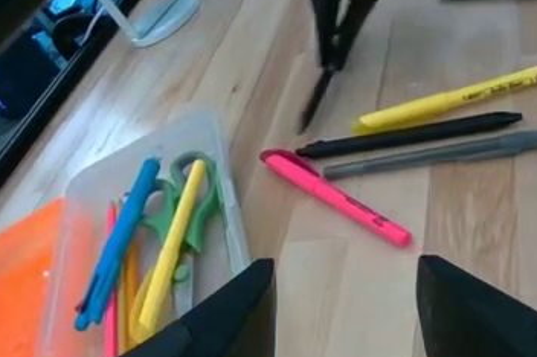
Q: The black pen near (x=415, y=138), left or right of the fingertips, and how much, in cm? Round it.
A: From here, 6 cm to the right.
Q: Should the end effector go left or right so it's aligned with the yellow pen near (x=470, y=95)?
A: Easy: right.
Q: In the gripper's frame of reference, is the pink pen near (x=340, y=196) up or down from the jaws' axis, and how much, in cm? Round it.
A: The gripper should go 5 cm down.
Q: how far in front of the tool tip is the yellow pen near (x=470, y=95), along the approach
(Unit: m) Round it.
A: 0.21 m more.
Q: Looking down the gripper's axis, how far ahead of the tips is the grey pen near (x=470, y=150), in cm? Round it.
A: 17 cm from the fingertips.
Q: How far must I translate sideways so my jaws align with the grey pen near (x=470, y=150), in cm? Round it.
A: Around 8 cm to the right.
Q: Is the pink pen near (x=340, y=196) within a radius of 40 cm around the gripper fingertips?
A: yes
